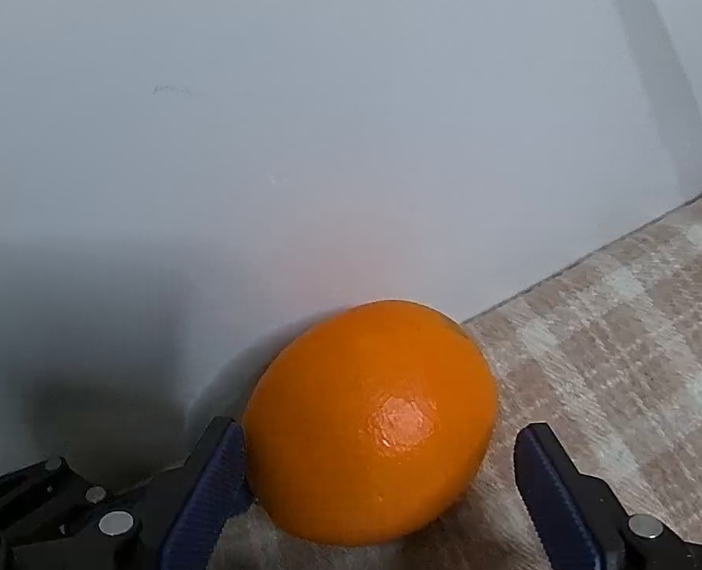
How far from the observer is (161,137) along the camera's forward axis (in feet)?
0.33

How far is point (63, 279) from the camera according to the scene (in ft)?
0.39

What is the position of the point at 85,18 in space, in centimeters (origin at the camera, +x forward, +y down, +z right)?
(7.7, -5.5, -5.5)

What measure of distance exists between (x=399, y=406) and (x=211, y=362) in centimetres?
7.8

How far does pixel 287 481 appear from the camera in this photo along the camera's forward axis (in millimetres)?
105

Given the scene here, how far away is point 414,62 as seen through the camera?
104 millimetres

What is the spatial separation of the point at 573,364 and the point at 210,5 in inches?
5.54

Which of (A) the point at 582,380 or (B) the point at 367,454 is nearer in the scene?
(B) the point at 367,454

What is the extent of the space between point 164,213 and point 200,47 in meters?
0.04

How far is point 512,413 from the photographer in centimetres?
13.9

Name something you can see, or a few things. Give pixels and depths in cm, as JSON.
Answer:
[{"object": "orange", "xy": [371, 421], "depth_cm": 10.1}]

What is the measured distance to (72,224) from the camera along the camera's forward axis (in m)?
0.11

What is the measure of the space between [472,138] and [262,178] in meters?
0.06

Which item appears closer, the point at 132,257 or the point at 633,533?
the point at 633,533

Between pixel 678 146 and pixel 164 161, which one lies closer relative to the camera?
pixel 164 161

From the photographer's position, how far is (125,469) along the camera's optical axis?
0.19 m

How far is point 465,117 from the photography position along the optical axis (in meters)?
0.12

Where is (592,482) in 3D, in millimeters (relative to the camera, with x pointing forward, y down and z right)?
(82, 39, 48)
